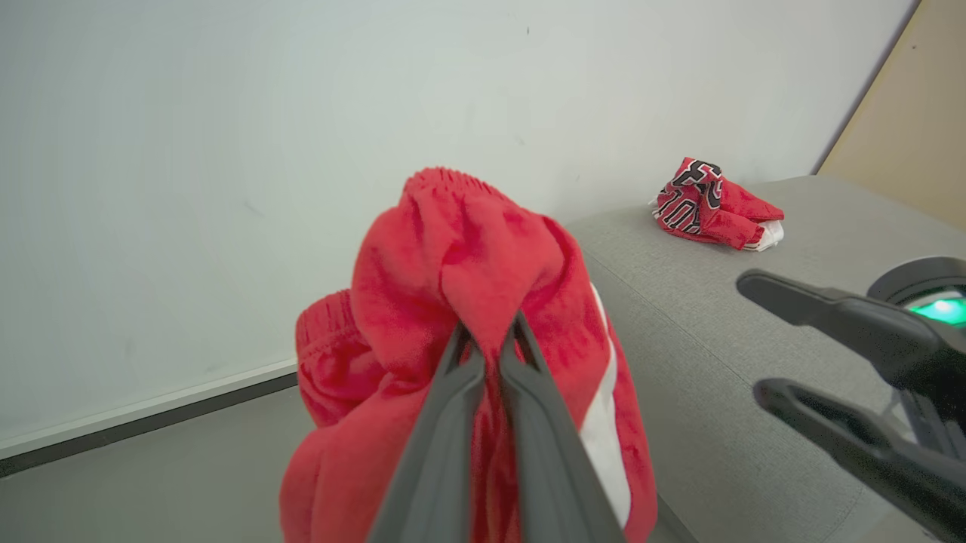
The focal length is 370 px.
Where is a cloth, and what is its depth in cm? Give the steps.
Pixel: (706, 210)
Edge pixels: (702, 241), (739, 186)
Span in the image = √((739 − 702)² + (241 − 186)²) = 66 px
True span ≈ 10.2 cm
Distance = focal length × true span ÷ span in the image = 370 × 10.2 ÷ 66 = 57.2 cm
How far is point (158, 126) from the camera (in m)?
0.397
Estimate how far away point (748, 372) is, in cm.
42.9
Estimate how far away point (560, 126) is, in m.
0.675
